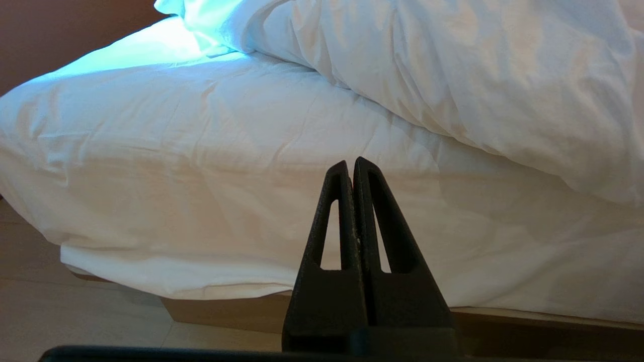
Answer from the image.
What's the camera depth reading for the point at (537, 280)? Report lengths in centimeters. Number only. -> 42.2
Quick one: depth of the duvet at pixel (452, 75)? Report lengths in centimeters. Number only. -> 30.0
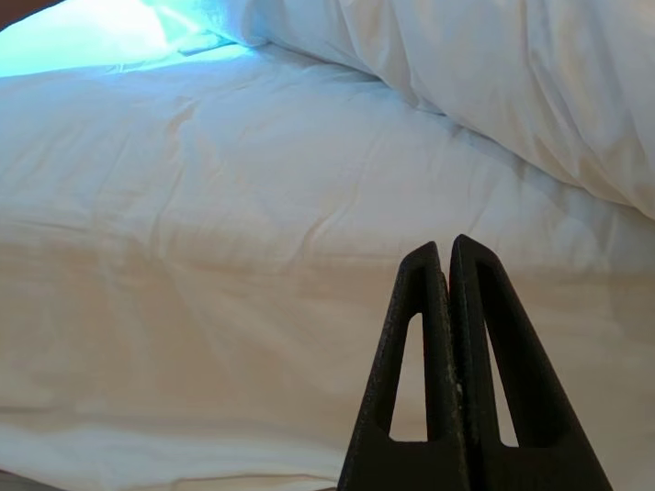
What's the camera depth reading for the mattress at pixel (172, 271)? Report lengths in centimeters. Number only. -> 42.3
Quick one: depth of the point at (365, 69)? Report lengths in centimeters. Number only. -> 49.5
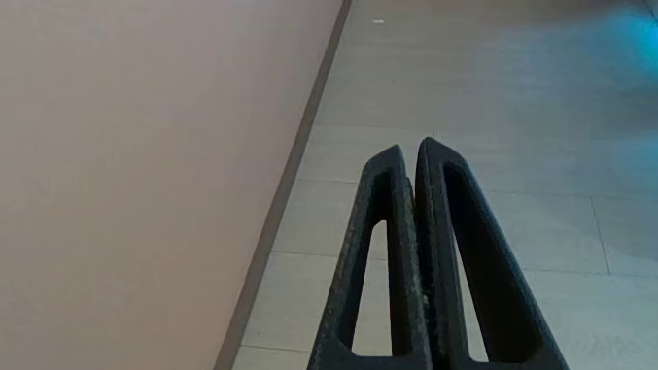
What's the camera depth reading for the point at (31, 353)? Report lengths in centimeters. Number only. -> 44.9
Quick one: depth of the point at (510, 131)? Report lengths in centimeters. Number only. -> 132.1
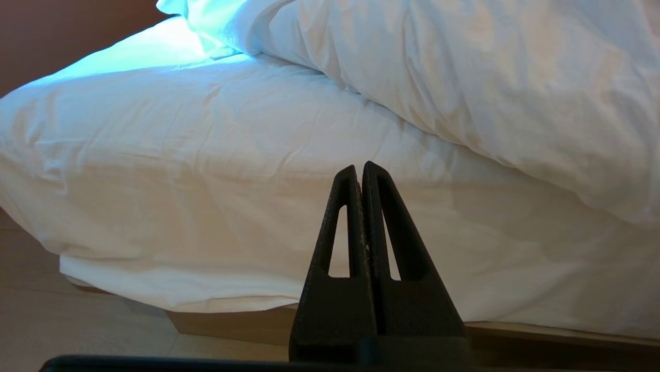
What's the camera depth reading for the point at (127, 63)? Report lengths in centimeters. Number only. -> 56.9
Quick one: depth of the bed at pixel (205, 217)? Report lengths in centimeters. Number only. -> 44.4
